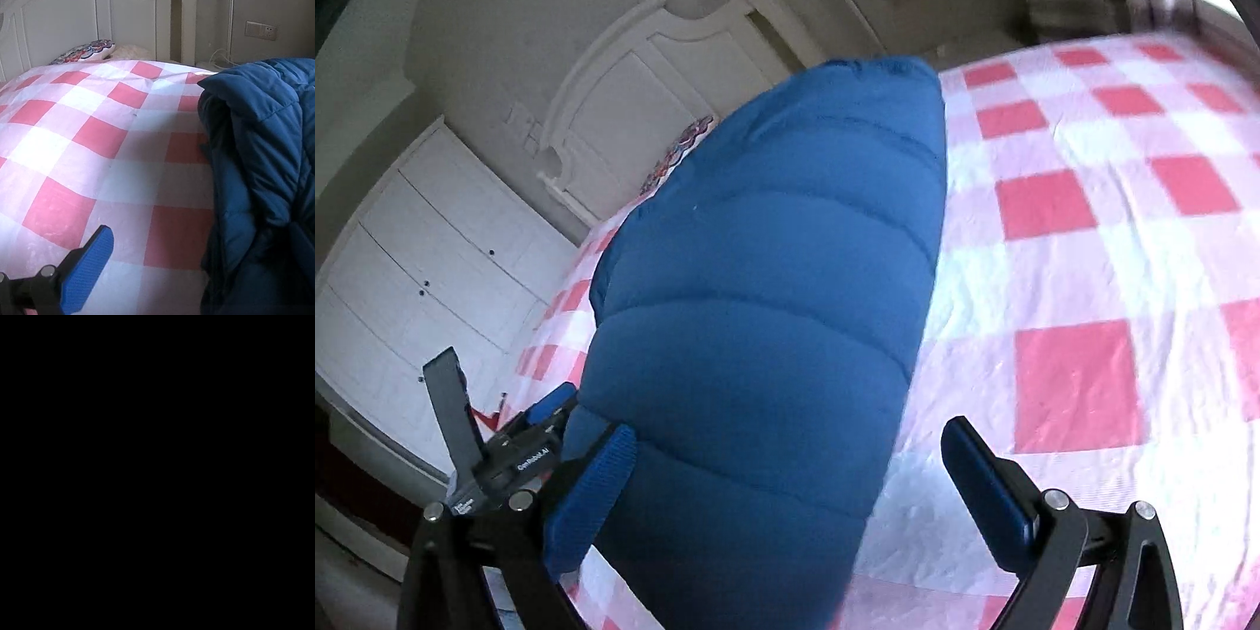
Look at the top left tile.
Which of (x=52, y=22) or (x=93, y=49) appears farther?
(x=52, y=22)

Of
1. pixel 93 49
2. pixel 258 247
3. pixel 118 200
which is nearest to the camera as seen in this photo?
pixel 258 247

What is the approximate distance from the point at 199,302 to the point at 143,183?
12.3 centimetres

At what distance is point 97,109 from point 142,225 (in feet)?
0.632

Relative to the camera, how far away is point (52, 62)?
846mm

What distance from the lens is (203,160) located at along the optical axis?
8.72 inches

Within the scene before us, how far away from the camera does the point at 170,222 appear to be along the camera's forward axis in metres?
0.169

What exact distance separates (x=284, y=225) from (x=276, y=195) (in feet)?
0.064

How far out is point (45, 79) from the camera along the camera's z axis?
339mm

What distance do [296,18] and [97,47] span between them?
3.305 feet

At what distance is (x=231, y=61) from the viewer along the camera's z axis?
3.180ft

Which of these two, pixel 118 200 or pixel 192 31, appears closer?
pixel 118 200

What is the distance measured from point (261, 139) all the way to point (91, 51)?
0.875m

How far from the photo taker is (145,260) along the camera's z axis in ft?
0.478

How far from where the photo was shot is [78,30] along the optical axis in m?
0.956

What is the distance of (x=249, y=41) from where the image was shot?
2.946 ft

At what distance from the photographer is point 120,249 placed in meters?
0.156

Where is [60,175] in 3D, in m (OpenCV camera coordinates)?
(-0.104, 0.018, 0.205)

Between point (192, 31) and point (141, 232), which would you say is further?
point (192, 31)

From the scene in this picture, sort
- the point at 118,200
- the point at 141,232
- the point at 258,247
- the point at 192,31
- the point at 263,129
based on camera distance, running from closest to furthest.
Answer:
the point at 258,247, the point at 263,129, the point at 141,232, the point at 118,200, the point at 192,31

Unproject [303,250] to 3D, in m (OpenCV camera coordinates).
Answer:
(0.067, 0.045, 0.074)

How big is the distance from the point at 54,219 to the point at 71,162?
70 millimetres

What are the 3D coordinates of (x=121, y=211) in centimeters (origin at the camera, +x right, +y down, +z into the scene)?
(-3.4, 4.8, 18.4)
